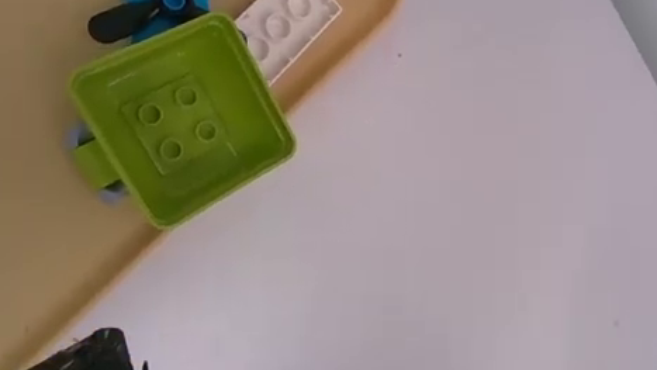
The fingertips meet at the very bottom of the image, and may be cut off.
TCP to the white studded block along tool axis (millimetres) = 207
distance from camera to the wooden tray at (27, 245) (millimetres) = 215
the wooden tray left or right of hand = left
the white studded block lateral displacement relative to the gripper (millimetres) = 49 left
